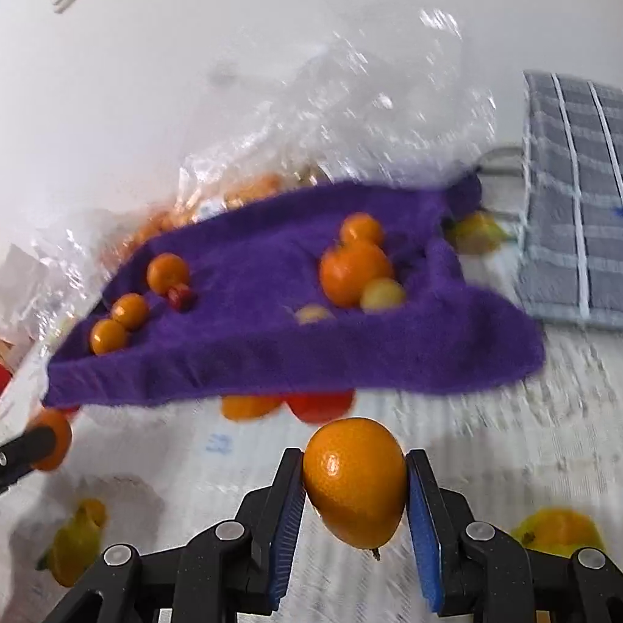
Does the smooth orange fruit at (355, 478) have a width larger than 19 mm?
Yes.
Find the depth of the smooth orange fruit at (355, 478). In mm, please.
102
